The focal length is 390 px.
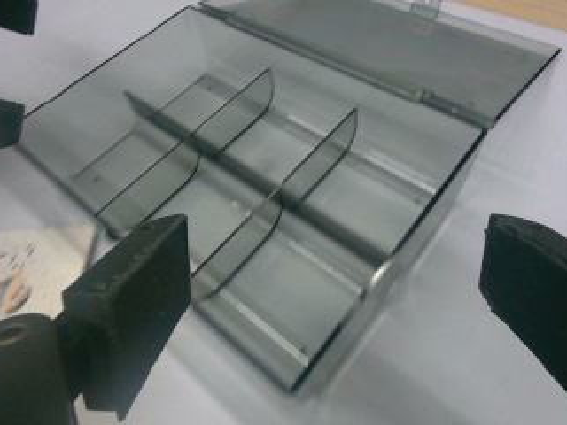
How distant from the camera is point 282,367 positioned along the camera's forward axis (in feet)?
0.510

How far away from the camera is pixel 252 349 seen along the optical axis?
0.528 feet

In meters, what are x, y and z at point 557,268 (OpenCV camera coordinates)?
(0.051, 0.010, 0.069)

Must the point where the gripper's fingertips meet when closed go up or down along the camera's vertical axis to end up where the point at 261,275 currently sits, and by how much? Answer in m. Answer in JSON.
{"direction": "down", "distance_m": 0.023}

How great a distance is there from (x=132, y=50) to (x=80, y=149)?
69mm

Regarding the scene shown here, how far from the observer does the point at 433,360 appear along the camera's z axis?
14.8cm

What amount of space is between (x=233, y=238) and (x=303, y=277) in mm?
36

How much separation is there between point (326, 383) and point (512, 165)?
141 mm

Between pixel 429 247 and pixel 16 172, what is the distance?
0.784ft

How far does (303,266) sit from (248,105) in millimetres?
100

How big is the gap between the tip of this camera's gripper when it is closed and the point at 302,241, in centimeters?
7.2

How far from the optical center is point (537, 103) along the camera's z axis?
0.209 meters

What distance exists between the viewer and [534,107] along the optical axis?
0.208 m

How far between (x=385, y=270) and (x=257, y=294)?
0.069 meters

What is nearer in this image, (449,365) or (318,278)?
(449,365)

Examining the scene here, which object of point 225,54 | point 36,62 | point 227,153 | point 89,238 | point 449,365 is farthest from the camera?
point 36,62

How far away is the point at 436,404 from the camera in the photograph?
5.51 inches

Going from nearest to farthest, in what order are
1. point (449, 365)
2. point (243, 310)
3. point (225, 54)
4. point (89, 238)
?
point (449, 365)
point (243, 310)
point (89, 238)
point (225, 54)

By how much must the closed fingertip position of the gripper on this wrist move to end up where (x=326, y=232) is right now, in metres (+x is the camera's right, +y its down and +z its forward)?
(0.007, 0.003, 0.072)

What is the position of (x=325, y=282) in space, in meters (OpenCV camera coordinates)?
(0.019, 0.031, 0.171)

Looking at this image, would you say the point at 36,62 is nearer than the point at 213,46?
No

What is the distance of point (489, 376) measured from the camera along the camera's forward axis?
14.2 centimetres

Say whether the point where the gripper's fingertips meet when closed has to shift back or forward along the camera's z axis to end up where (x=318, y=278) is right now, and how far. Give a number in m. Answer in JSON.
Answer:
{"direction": "forward", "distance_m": 0.061}

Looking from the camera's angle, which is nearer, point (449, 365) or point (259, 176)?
point (449, 365)

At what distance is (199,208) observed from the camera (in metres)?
0.203

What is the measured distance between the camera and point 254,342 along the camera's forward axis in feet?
0.533

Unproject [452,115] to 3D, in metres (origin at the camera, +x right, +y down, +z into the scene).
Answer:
(0.070, -0.040, 0.156)
